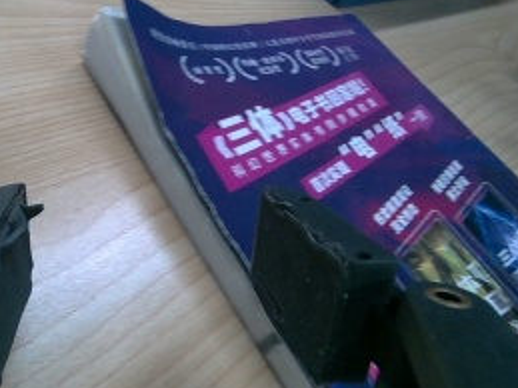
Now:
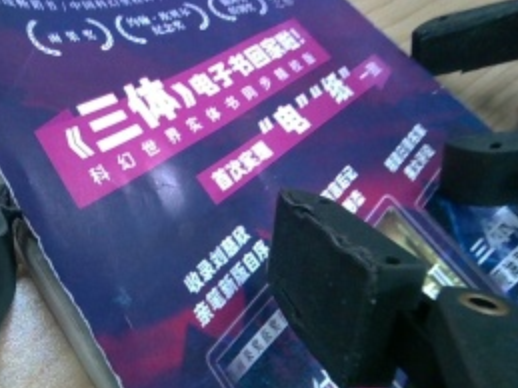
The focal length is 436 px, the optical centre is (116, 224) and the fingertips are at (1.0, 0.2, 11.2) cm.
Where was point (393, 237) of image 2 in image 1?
[440, 239]
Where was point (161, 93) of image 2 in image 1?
[270, 118]
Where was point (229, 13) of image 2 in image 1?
[311, 62]
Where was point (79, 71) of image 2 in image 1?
[215, 96]
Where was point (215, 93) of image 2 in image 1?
[306, 121]
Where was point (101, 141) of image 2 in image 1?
[236, 147]
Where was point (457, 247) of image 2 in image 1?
[487, 252]
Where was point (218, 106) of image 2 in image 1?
[310, 132]
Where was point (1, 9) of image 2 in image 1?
[165, 45]
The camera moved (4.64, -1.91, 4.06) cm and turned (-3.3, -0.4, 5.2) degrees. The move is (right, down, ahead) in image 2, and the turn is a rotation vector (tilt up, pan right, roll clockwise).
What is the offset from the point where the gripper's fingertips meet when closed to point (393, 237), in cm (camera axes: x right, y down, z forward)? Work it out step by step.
Match in image 1: (440, 239)
Lens distortion: small
Without the rotation = (440, 239) rotated by (3.3, 0.4, -5.2) degrees = (444, 184)
Disparity in y = 184 - 237 = -53 px
Pixels from centre = 184 - 224 = -40 px
Depth = (focal length * move down - pixels from centre * move ahead) / disparity = (436 * (-1.91) - (-40) * 4.06) / (-53) = (-832.76 - (-162.4)) / (-53) = -670.36 / (-53) = 12.6 cm
Right of the camera = (x - centre x) * depth / focal length = (393 - 116) * 12.6 / 436 = 8.0 cm
Down from the camera = (y - centre y) * depth / focal length = (237 - 224) * 12.6 / 436 = 0.4 cm
From the fingertips = (right, down, depth) - fingertips = (8.0, 0.4, 12.6) - (1.0, 0.2, 11.2) = (7.0, 0.2, 1.4) cm
Would closing now pinch that exact spot? no
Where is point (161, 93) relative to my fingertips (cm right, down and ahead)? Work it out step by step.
Match in image 1: (270, 118)
Lens distortion: small
Without the rotation = (270, 118) rotated by (3.3, 0.4, -5.2) degrees = (264, 77)
Disparity in x = 264 - 161 = 103 px
Pixels from centre = 264 - 116 = 148 px
Depth = (focal length * move right - pixels from centre * move ahead) / disparity = (436 * 4.64 - 148 * 4.06) / 103 = (2023.04 - 600.88) / 103 = 1422.16 / 103 = 13.8 cm
Right of the camera = (x - centre x) * depth / focal length = (161 - 116) * 13.8 / 436 = 1.4 cm
Down from the camera = (y - centre y) * depth / focal length = (93 - 224) * 13.8 / 436 = -4.1 cm
From the fingertips = (right, down, depth) - fingertips = (1.4, -4.1, 13.8) - (1.0, 0.2, 11.2) = (0.4, -4.3, 2.6) cm
Would closing now pinch that exact spot? no
